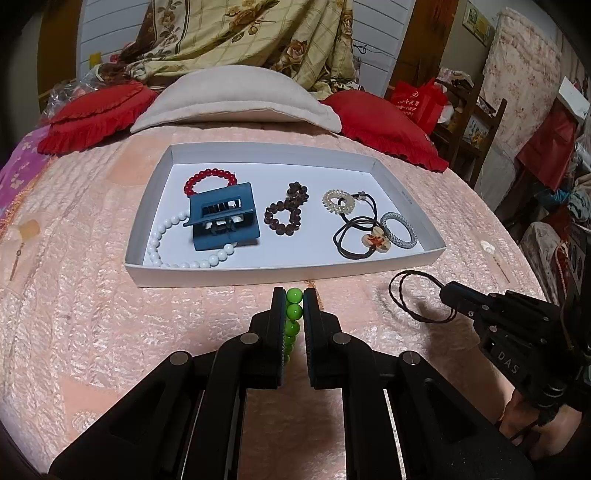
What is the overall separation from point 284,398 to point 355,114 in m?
0.59

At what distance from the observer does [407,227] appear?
29.1 cm

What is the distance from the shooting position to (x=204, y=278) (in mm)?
168

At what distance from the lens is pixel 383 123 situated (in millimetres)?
484

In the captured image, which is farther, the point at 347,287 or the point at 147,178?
the point at 147,178

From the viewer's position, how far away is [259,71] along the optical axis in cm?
40.4

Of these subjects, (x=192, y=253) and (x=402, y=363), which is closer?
(x=402, y=363)

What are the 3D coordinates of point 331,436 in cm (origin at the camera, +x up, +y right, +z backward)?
(-13.8, 2.7, -11.6)

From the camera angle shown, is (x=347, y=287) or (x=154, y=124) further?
(x=154, y=124)

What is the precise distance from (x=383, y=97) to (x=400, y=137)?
940 millimetres

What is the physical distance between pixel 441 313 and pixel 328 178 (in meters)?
0.24

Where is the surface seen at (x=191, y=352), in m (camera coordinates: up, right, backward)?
(-0.080, -0.073, -0.141)

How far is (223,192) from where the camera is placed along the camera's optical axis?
208 mm

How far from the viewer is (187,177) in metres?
0.27

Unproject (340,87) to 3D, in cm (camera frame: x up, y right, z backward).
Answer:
(74.2, 22.9, -89.4)

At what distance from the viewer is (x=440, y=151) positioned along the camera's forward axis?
0.95 m

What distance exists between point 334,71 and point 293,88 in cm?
67.8

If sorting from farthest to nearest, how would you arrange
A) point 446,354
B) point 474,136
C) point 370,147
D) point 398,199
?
point 474,136 → point 370,147 → point 398,199 → point 446,354

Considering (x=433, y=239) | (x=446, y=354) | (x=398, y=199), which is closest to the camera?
(x=446, y=354)

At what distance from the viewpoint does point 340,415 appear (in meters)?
0.13

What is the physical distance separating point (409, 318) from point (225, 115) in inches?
17.30

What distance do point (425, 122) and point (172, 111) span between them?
1141mm

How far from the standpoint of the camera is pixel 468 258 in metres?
0.28
